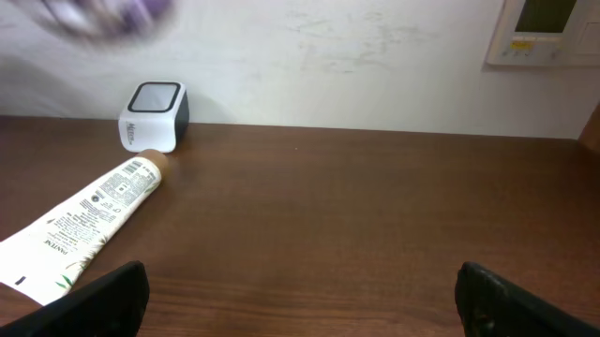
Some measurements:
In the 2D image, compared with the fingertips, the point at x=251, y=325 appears lower.
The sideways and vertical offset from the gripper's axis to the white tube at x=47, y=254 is 23 cm to the left and 11 cm down.
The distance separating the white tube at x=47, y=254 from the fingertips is 29 cm.
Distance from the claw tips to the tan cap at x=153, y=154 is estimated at 37 cm.
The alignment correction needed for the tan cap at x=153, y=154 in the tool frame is 19 cm to the left and 8 cm down.
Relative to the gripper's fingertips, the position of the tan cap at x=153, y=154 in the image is higher.
